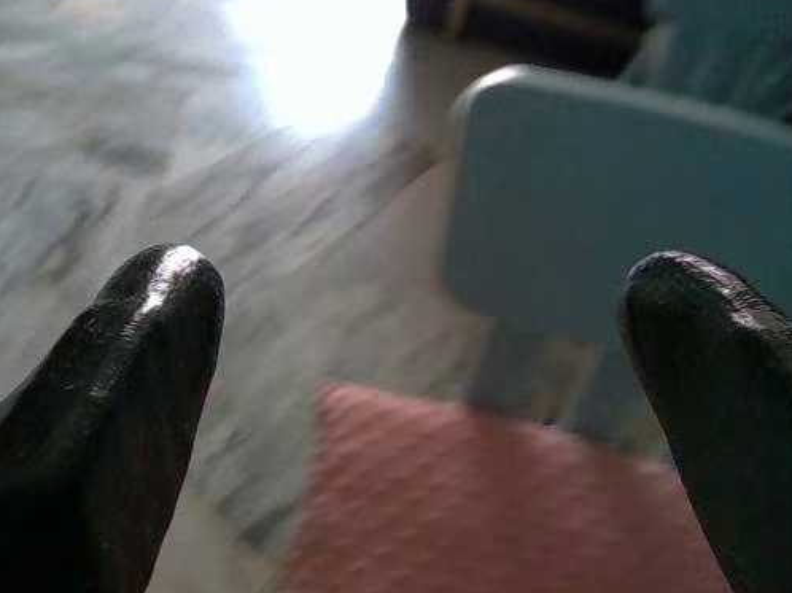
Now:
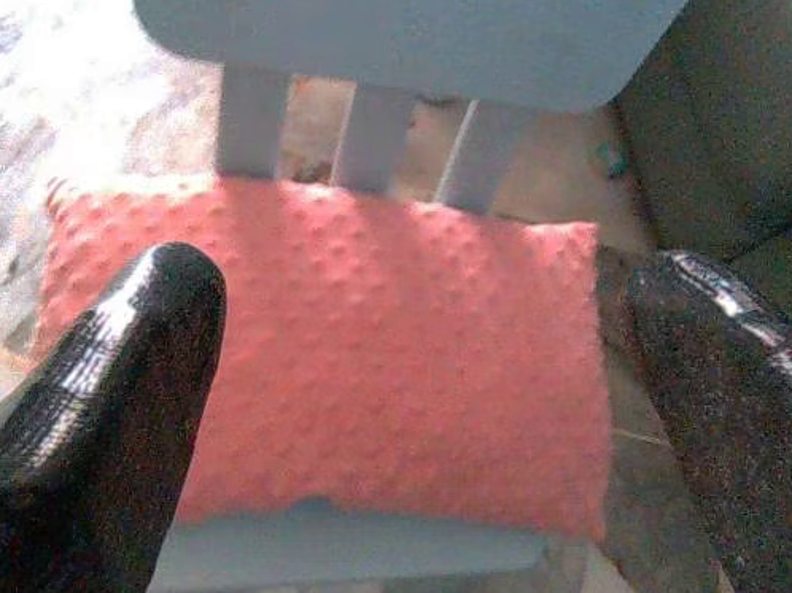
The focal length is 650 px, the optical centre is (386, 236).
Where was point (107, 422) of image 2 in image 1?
on the gripper
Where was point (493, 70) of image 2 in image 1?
hidden
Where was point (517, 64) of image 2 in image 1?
hidden
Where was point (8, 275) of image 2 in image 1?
[227, 446]
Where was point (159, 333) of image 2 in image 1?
on the gripper
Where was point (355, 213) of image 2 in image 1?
[587, 463]
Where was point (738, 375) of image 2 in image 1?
on the gripper
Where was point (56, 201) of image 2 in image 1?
[328, 406]
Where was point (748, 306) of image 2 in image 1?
on the gripper
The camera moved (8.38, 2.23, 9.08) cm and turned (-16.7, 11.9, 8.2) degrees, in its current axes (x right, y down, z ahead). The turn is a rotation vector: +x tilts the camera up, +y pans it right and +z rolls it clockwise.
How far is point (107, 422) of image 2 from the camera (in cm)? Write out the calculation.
In image 1: it moves with the camera, so can't triangulate
Depth by eye ≈ 6.2 cm
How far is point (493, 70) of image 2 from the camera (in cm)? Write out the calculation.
In image 1: hidden, so can't triangulate
Depth by eye ≈ 44.8 cm
